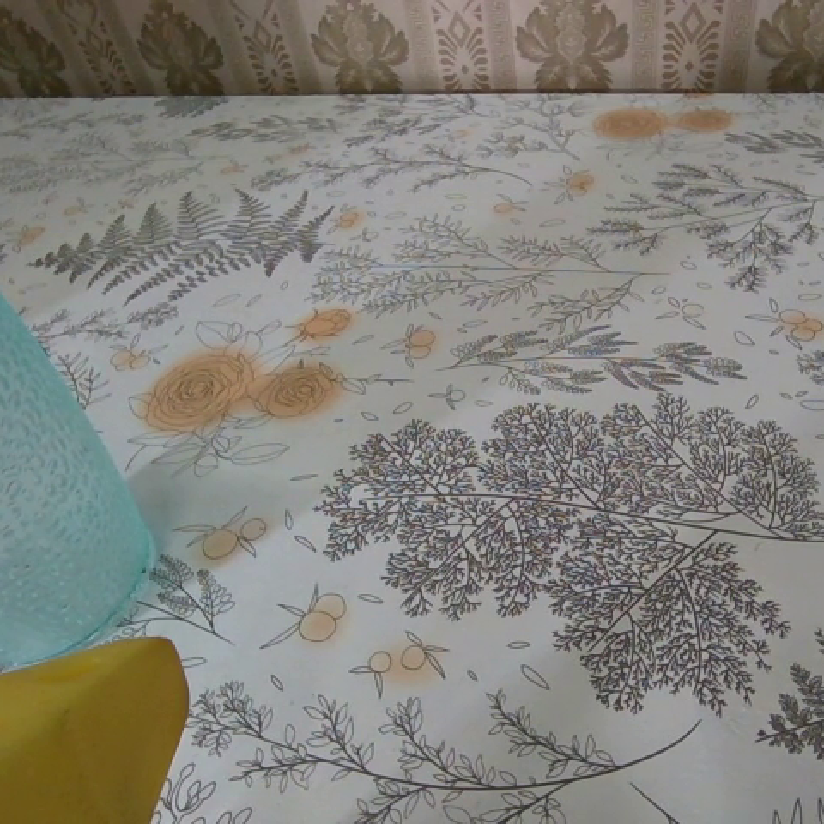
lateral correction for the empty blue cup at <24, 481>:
left
